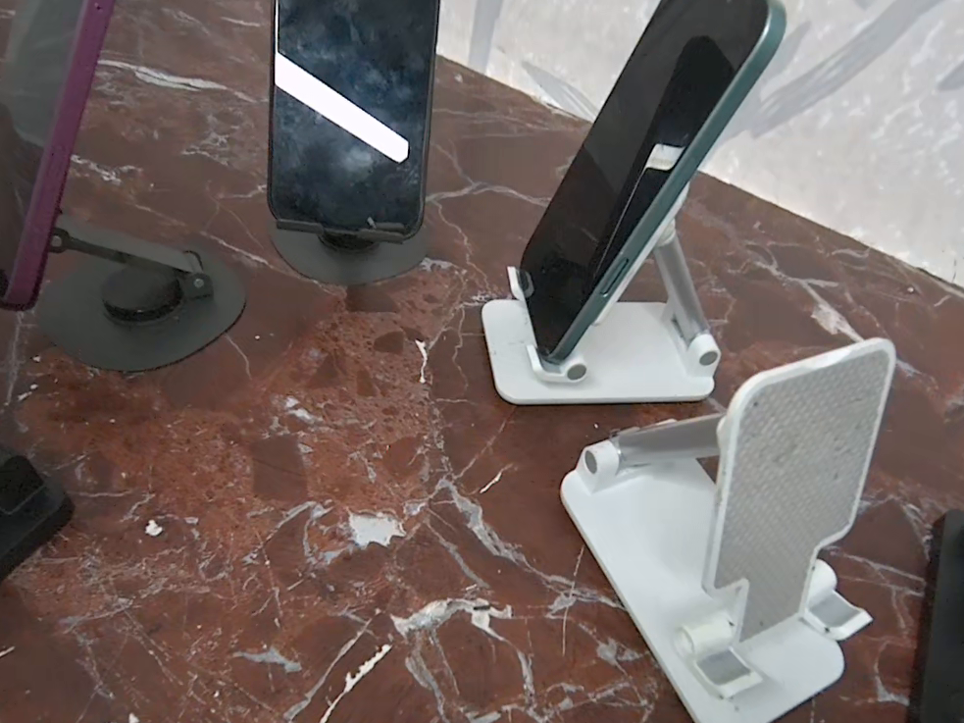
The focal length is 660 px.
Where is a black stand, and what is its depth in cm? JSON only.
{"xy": [144, 301], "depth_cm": 30.4}
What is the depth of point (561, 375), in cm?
29.4
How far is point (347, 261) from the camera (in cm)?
35.3
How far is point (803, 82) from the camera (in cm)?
45.9
